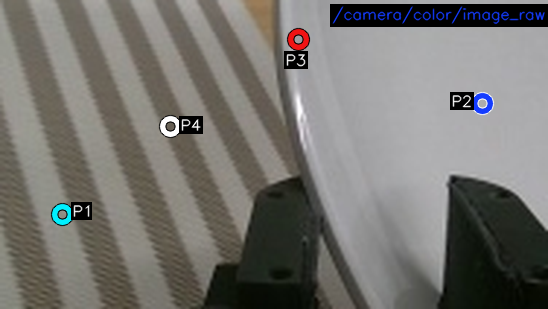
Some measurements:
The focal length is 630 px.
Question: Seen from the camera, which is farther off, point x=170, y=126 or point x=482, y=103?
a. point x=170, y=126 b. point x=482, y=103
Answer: a

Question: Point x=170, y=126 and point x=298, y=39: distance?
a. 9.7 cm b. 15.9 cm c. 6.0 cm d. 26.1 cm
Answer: b

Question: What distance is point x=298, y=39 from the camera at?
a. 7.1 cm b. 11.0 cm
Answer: b

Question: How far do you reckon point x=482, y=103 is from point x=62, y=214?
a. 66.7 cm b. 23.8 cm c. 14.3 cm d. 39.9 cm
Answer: c

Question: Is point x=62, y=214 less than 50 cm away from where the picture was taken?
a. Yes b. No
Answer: a

